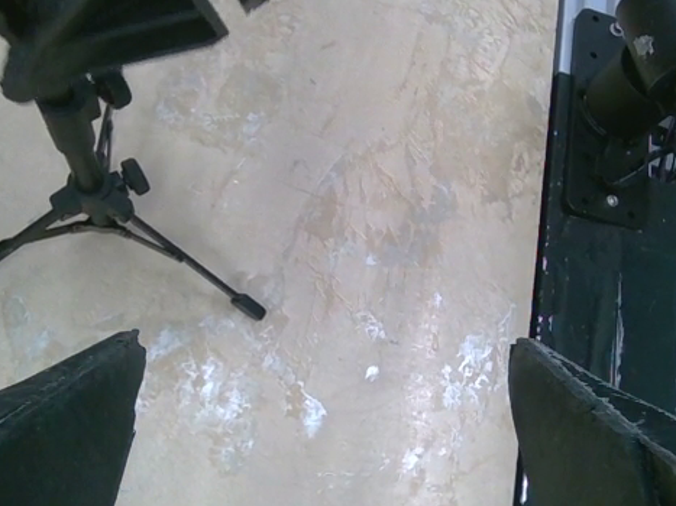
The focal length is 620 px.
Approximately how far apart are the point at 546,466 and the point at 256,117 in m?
0.38

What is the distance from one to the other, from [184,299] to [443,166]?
213 mm

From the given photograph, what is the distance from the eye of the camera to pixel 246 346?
398mm

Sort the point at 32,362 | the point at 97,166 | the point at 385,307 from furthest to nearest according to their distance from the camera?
the point at 385,307 > the point at 32,362 > the point at 97,166

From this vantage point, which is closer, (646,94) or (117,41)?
(117,41)

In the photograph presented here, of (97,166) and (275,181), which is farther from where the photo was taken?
(275,181)

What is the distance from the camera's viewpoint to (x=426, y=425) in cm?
40.4

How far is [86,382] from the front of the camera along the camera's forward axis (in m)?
0.12

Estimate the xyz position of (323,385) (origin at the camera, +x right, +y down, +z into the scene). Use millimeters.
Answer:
(-9, 85, 400)

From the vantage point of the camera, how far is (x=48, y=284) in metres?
0.39

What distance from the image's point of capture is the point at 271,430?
385 millimetres

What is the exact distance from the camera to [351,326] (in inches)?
16.36

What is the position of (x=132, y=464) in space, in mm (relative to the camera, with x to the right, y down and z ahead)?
(-119, 123, 364)

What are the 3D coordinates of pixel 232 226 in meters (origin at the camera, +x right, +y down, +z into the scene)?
(-0.071, -0.018, 0.421)

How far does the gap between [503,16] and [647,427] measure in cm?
50.6

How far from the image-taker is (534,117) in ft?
1.65

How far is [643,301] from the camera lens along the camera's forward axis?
458mm

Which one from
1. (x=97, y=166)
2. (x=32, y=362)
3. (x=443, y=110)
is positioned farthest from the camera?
(x=443, y=110)

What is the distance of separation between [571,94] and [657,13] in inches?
4.78

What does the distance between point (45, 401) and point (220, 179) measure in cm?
33.9

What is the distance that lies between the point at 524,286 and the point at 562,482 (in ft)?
1.17

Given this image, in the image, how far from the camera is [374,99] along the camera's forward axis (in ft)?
1.56
